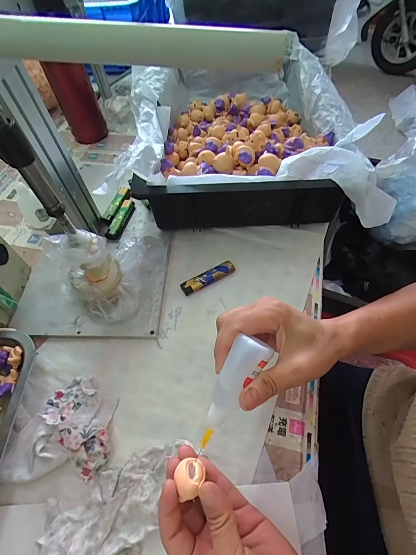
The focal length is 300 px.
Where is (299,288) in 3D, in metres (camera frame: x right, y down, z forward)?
(0.125, 0.015, 0.412)

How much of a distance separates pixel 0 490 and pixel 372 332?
0.404 m

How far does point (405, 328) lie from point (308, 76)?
460 mm

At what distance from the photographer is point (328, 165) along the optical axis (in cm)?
40.2

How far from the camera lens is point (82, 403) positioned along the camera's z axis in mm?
332

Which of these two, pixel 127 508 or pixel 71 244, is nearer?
pixel 127 508

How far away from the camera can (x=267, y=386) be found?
243 millimetres

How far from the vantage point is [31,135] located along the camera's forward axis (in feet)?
1.075

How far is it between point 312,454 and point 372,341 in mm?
131

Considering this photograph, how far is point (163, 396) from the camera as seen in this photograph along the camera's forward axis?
0.347 metres

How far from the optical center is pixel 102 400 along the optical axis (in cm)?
34.0

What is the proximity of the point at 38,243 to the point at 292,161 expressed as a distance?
415 millimetres

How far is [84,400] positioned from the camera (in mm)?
334

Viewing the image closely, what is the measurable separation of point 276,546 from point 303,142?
0.470 metres

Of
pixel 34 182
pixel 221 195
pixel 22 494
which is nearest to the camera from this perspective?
pixel 34 182

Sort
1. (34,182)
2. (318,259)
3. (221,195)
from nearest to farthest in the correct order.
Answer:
(34,182) → (221,195) → (318,259)

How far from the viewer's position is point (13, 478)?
300 millimetres

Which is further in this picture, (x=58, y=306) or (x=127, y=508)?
(x=58, y=306)

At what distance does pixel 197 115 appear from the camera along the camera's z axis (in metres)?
0.613

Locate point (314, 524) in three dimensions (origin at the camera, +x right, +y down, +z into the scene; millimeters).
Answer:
(97, 225, 274)

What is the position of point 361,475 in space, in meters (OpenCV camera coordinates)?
(0.243, 0.312, 0.473)

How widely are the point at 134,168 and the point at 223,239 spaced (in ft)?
0.581

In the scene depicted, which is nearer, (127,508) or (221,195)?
(127,508)
